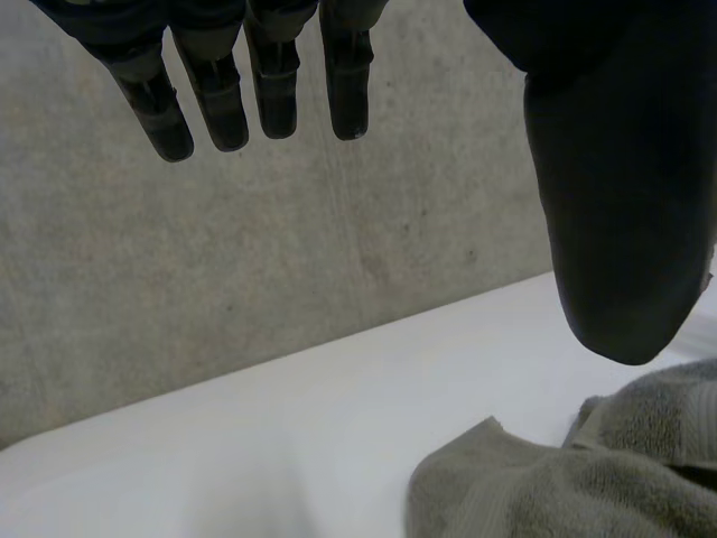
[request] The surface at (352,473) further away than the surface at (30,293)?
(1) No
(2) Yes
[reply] (1)
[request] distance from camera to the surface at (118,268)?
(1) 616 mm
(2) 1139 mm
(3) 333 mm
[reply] (1)
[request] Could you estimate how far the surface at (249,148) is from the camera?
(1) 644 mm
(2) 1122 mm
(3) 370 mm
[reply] (1)
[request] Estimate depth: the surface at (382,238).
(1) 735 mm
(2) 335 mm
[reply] (1)
